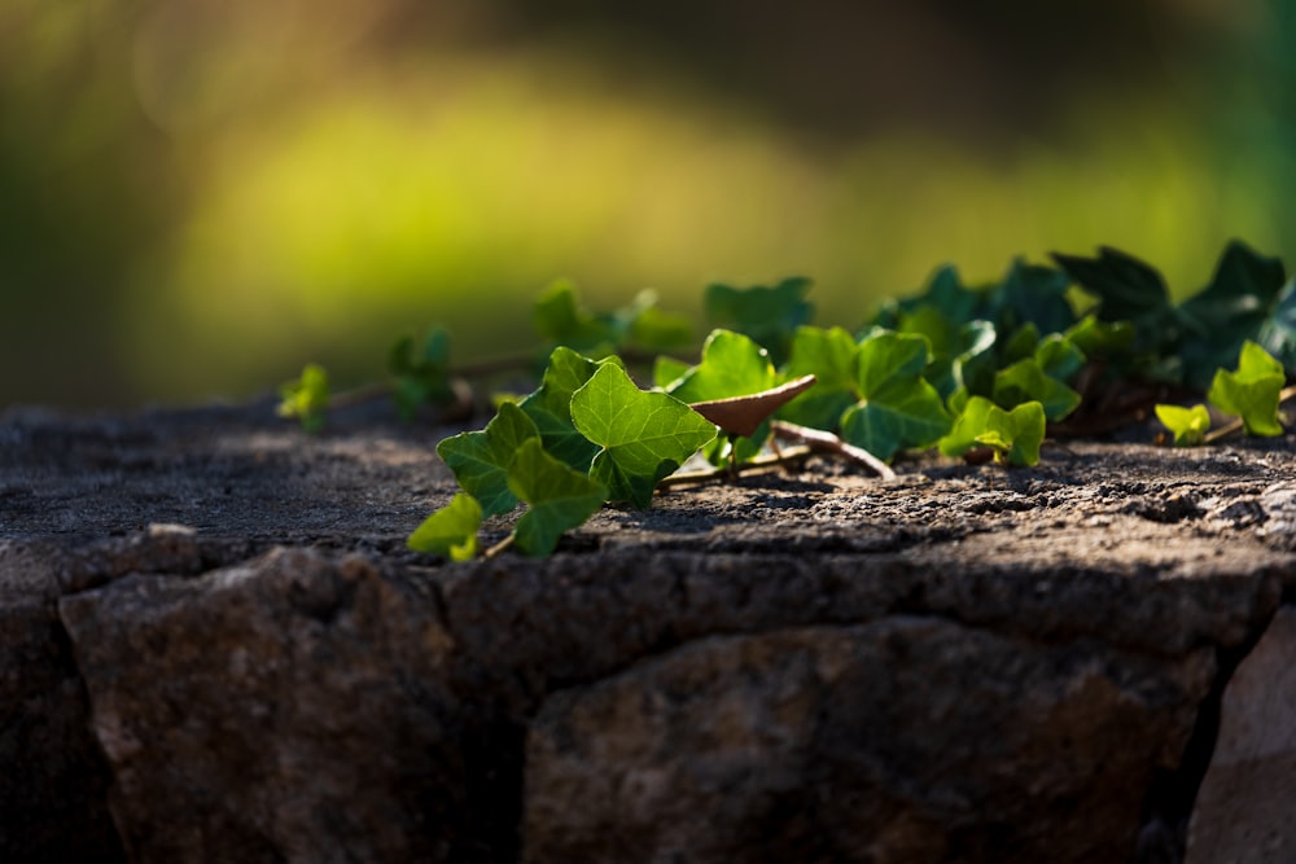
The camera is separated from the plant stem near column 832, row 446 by 55.4 cm.
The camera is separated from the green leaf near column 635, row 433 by 48.7 cm.
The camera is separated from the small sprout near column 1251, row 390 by 56.0 cm.
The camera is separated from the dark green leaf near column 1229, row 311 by 64.4 cm.
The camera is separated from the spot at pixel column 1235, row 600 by 44.0 cm.
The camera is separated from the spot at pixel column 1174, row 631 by 43.7 cm.
